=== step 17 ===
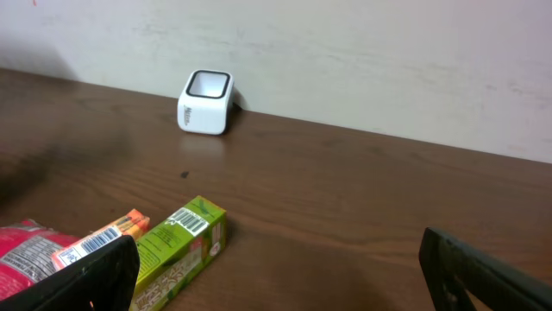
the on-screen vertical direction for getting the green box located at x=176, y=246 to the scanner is up
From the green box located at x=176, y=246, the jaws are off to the right as seen in the photo.
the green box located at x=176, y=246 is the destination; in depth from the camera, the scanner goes closer
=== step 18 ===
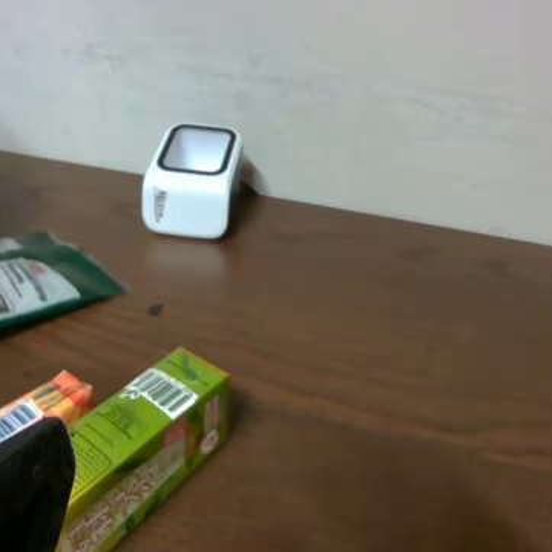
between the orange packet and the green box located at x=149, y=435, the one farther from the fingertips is the orange packet.
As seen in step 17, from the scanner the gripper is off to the right.
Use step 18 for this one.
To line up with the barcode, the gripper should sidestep left.
